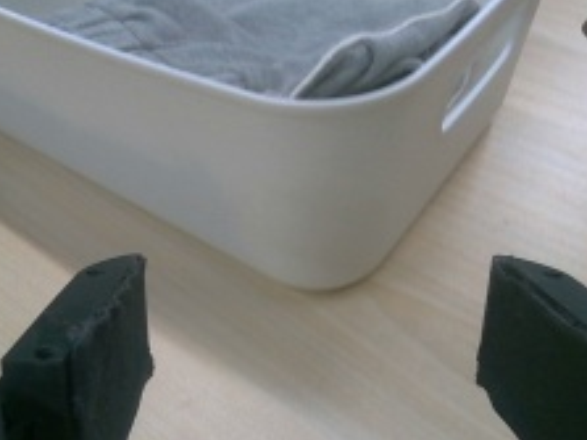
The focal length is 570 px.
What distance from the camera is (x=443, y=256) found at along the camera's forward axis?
243 millimetres

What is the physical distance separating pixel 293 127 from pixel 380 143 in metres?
0.027

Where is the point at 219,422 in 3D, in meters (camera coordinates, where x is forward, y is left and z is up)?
(0.191, 0.025, -0.070)

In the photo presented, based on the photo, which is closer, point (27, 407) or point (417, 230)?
point (27, 407)

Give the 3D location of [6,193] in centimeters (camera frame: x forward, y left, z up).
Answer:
(27.0, 13.9, 1.3)

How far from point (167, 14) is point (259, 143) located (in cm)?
15.7

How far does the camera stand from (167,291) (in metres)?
0.230

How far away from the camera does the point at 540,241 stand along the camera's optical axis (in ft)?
0.818

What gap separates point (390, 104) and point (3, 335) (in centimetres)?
16.9

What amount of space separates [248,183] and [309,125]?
3.7cm

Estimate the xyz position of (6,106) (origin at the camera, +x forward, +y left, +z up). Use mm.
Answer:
(262, 134, 53)

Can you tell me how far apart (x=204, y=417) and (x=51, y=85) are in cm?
13.6

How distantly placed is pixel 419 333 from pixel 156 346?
10.0cm

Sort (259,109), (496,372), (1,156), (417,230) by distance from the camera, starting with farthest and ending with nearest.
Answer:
(1,156)
(417,230)
(259,109)
(496,372)

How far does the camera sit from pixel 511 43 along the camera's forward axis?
0.827 feet

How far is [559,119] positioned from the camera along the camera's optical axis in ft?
1.009

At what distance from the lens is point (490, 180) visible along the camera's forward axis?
0.902 ft

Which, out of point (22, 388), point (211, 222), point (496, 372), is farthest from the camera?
point (211, 222)

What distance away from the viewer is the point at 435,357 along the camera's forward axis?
0.688 feet

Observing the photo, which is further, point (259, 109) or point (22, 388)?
point (259, 109)

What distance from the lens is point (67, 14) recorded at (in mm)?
275

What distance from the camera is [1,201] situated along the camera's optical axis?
266 mm

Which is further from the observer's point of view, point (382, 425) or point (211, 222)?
point (211, 222)
